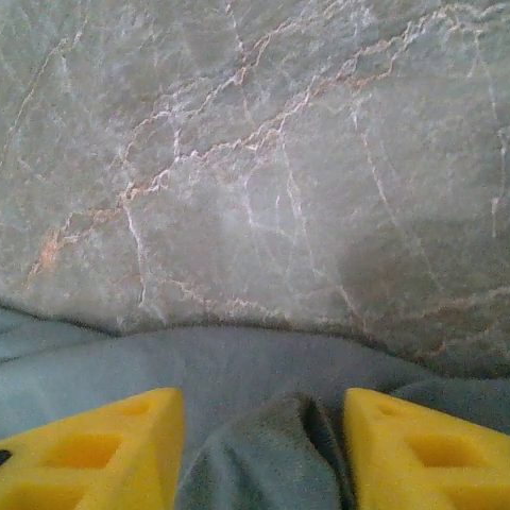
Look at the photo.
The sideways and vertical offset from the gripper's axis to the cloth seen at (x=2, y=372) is 12.3 centimeters left and 6.3 centimeters down.
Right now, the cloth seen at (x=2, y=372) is 16.0 centimeters from the gripper tips.
